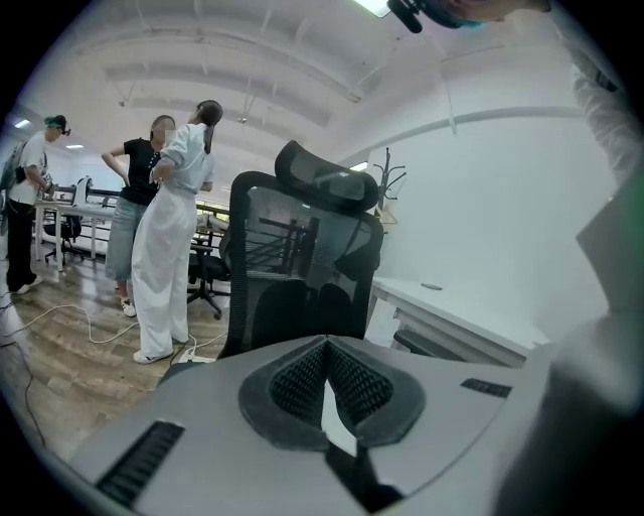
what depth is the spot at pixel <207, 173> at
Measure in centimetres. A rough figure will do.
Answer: 73 cm.
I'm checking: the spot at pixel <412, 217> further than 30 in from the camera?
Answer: Yes.
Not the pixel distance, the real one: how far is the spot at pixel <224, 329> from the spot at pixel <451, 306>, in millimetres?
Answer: 1474 mm.
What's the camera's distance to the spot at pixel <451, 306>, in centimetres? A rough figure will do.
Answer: 45 cm.
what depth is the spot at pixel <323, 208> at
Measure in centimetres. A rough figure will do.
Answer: 48 cm.
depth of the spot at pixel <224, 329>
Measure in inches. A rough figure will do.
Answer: 41 in.
